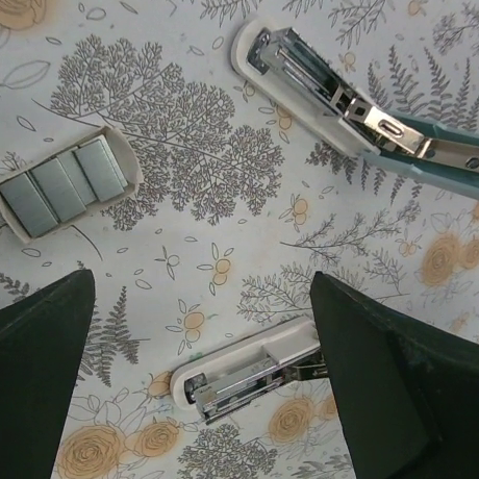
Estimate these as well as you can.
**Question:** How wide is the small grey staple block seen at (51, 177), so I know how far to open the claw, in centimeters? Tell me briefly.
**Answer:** Around 1.3 centimetres, I'd say.

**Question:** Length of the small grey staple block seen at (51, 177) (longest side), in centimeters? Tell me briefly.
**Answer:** I'd say 2.6 centimetres.

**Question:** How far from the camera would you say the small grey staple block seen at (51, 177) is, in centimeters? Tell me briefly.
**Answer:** About 17.7 centimetres from the camera.

